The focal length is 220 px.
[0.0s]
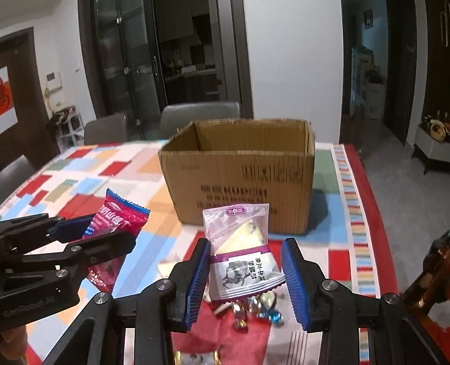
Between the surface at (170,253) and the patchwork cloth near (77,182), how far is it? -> 53.0 centimeters
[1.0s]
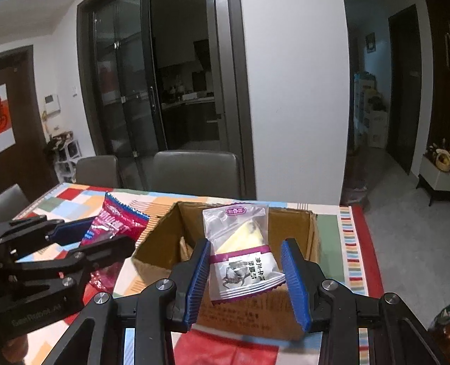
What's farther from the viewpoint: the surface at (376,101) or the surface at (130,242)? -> The surface at (376,101) sits farther back.
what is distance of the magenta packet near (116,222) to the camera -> I'd say 15.0 centimeters.
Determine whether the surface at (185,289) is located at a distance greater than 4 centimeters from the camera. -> Yes.
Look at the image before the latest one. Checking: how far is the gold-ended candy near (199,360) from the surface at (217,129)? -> Roughly 39.2 centimeters.
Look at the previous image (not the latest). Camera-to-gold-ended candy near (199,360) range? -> Approximately 18.8 centimeters.
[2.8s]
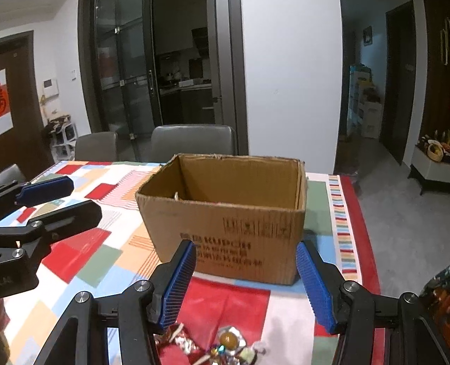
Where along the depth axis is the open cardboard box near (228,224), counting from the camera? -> Approximately 25.9 centimeters.
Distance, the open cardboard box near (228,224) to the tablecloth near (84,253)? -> Approximately 36.5 centimeters.
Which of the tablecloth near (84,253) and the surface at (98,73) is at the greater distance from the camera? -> The surface at (98,73), by depth.
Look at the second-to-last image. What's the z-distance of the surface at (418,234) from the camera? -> Roughly 114.2 centimeters from the viewpoint.
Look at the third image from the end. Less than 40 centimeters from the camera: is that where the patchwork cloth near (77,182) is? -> No.
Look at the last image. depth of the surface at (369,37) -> Roughly 253.6 centimeters.
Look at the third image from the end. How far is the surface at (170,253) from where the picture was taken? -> Estimated at 34.9 centimeters.
